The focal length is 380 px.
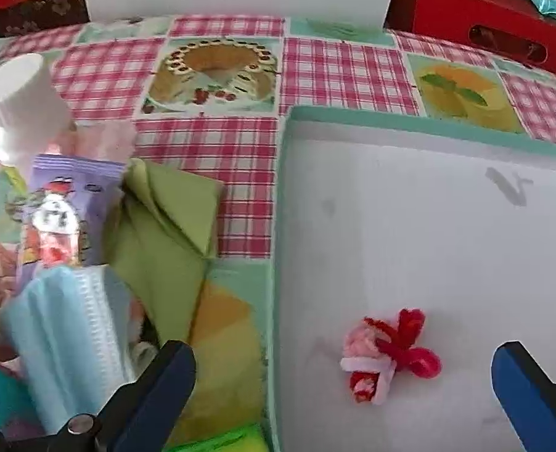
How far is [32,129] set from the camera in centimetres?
18.2

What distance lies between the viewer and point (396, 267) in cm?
21.7

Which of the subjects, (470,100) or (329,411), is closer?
(329,411)

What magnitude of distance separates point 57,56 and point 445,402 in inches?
18.43

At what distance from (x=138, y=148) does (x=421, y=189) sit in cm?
21.0

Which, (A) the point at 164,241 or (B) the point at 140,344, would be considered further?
(A) the point at 164,241

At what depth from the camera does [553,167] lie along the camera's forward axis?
0.270 metres

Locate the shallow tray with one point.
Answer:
[282, 211]

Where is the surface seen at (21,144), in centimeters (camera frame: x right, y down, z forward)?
(-15.3, -4.8, 18.2)

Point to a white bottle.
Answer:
(23,103)

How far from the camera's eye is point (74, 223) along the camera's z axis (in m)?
0.161

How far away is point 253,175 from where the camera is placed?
0.839 feet

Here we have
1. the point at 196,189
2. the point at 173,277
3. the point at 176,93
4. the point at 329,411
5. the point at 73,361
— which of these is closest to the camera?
the point at 73,361

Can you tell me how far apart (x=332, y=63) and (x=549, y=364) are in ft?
1.012

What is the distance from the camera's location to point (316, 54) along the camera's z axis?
338mm

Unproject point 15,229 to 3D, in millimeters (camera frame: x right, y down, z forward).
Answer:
(-194, 0, 229)

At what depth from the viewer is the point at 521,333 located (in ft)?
0.633

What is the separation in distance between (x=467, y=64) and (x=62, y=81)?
0.426 meters

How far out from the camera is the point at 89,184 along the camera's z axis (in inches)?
6.52
